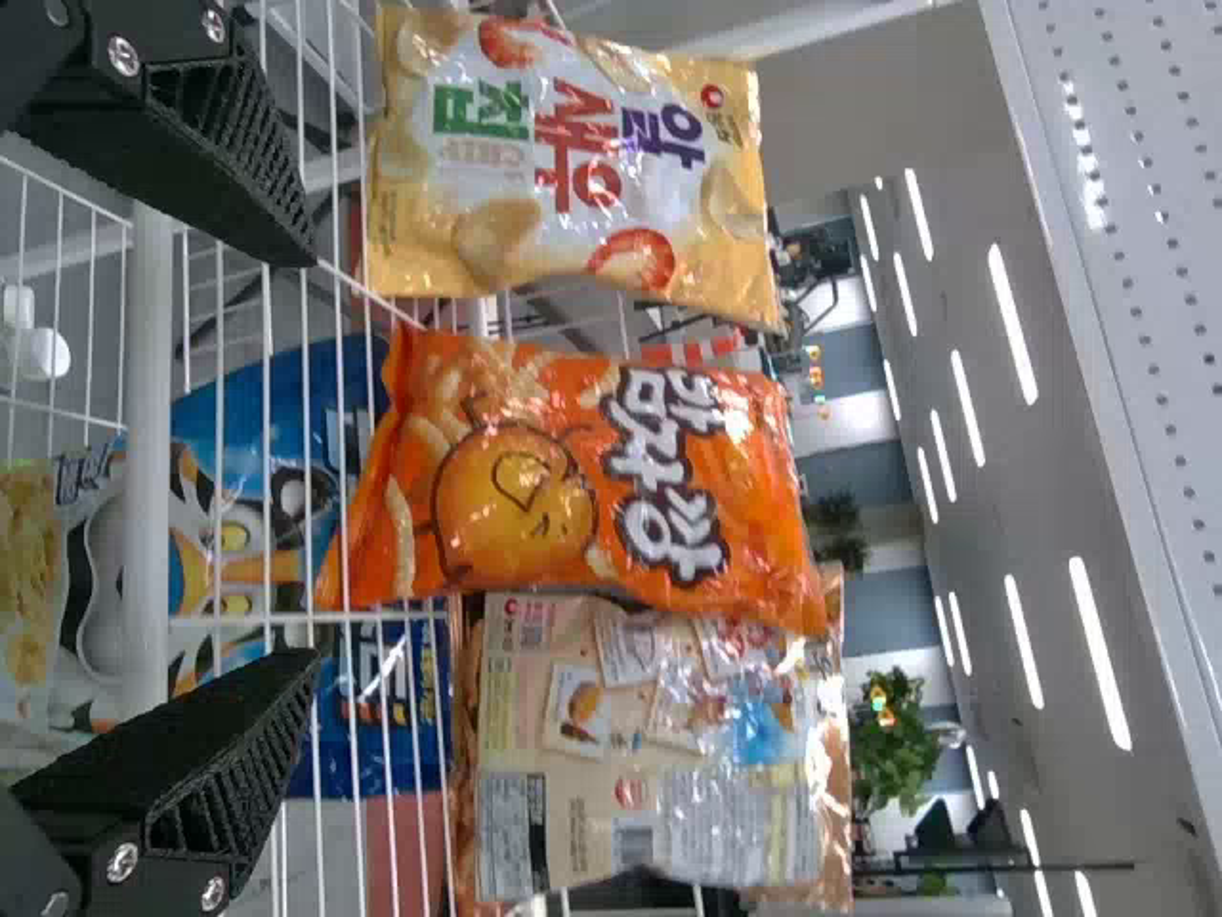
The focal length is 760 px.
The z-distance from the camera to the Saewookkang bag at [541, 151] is 0.400 m.
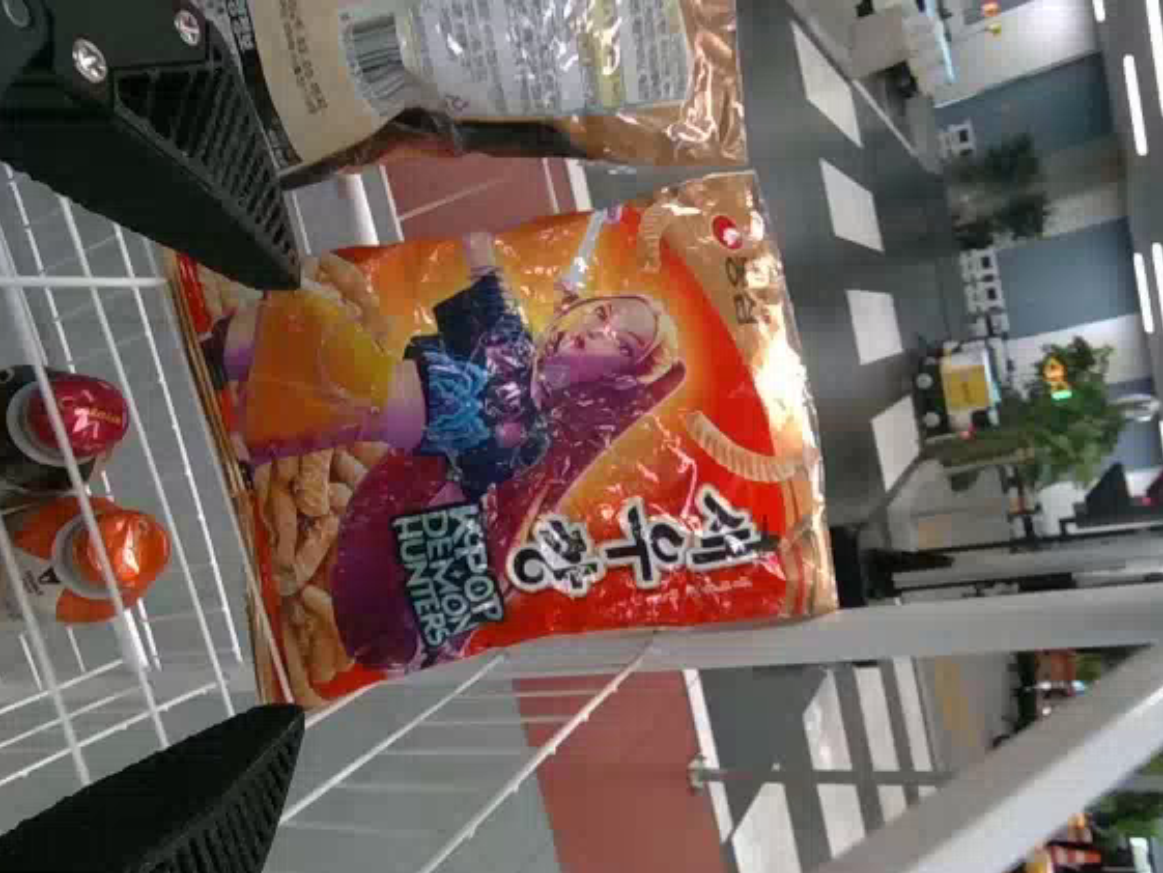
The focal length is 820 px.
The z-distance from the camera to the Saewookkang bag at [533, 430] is 0.278 m.
